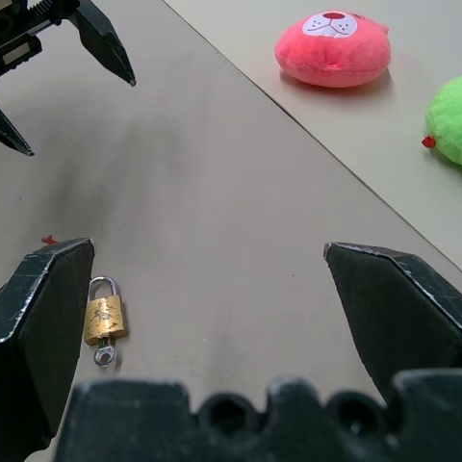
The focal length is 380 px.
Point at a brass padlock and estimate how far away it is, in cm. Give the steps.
Location: (105, 317)
Edge pixels: (105, 276), (105, 365)
Span in pixels = 365 − 276 = 89 px
Physical span ≈ 5.4 cm
Depth = focal length × physical span ÷ span in pixels = 380 × 5.4 ÷ 89 = 23.1 cm
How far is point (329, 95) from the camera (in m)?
0.325
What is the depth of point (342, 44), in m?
0.297
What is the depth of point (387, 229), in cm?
23.9
